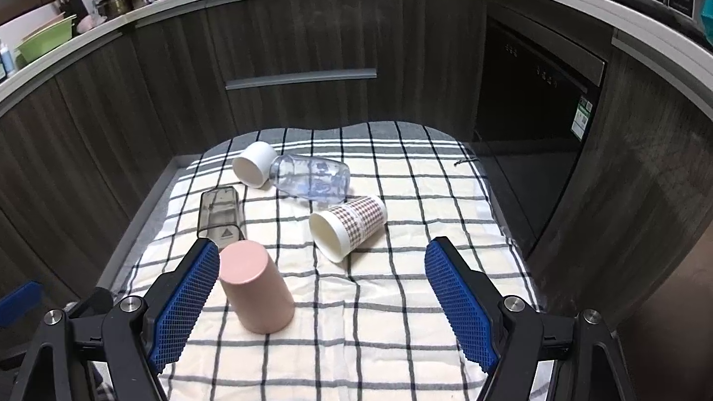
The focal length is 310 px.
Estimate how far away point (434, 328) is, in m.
0.30
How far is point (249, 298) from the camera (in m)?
0.28
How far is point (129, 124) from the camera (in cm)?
107.5
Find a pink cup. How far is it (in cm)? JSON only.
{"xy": [258, 294], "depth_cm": 28.5}
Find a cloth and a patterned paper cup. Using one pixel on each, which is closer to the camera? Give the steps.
Cloth: at (367, 374), depth ≈ 27.0 cm
Patterned paper cup: at (340, 229), depth ≈ 37.3 cm
Compare the depths: 27.0 < 37.3
Closer to the camera: cloth
